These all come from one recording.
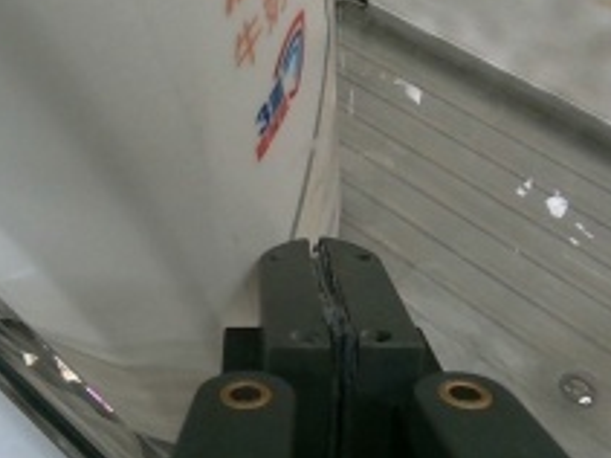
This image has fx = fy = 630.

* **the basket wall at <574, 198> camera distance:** 7.0 inches.
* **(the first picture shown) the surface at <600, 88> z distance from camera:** 7.1 inches.
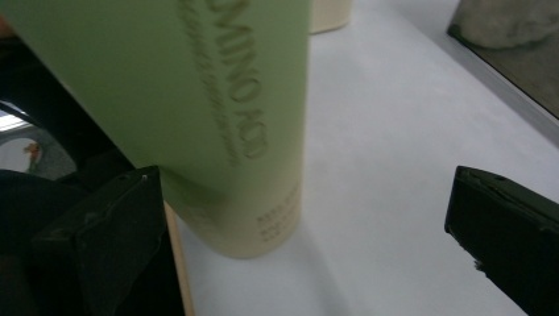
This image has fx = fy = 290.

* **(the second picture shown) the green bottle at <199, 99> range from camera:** 2.9 inches.
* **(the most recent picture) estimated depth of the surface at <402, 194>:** 8.0 inches.
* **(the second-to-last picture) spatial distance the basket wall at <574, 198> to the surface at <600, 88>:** 1.2 inches.
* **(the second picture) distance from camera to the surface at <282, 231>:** 6.7 inches.
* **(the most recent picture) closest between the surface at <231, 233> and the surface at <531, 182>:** The surface at <231, 233>.
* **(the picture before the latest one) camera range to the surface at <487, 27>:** 7.5 inches.
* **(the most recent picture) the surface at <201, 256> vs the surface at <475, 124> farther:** The surface at <475, 124>.
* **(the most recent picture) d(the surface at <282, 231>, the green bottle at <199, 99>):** 4.5 inches.
